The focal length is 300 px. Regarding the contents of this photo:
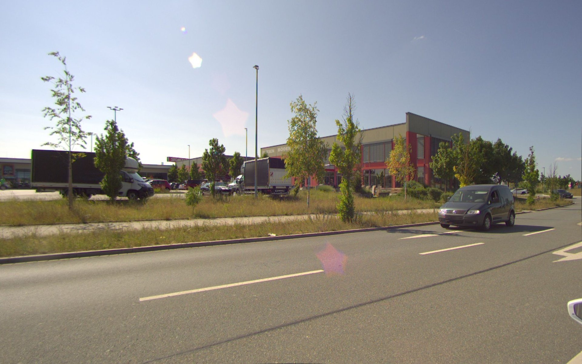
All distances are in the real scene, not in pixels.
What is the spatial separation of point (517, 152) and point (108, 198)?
2499 inches

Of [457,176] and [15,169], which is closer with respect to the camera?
[457,176]

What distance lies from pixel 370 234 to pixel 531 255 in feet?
14.4

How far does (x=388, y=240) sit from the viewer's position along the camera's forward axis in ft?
28.9

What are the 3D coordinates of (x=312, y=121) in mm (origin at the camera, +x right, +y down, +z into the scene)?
(1309, -4100, 20196)

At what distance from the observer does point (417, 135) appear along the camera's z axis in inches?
1889

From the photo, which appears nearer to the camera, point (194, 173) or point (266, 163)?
point (266, 163)

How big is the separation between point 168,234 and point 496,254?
9090 millimetres

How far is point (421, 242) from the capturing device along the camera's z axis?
8569mm

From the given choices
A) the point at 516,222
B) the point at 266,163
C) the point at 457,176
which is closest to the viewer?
the point at 516,222

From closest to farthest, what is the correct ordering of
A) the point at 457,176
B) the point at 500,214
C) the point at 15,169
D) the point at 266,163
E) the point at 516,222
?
the point at 500,214, the point at 516,222, the point at 457,176, the point at 266,163, the point at 15,169

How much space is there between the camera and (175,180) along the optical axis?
78768 mm

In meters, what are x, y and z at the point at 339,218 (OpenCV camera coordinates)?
(2.06, 1.49, 13.30)

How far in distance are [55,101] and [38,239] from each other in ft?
24.2

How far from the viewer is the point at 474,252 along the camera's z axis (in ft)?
23.1

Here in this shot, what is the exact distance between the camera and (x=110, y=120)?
1911 cm

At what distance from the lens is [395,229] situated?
11589mm

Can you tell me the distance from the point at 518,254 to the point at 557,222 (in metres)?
9.68

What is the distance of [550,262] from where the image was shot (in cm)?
609

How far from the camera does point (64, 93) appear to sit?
1270cm

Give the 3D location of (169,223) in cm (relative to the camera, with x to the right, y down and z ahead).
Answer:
(-469, 143, 1129)

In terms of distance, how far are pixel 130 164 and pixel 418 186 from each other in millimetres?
30755
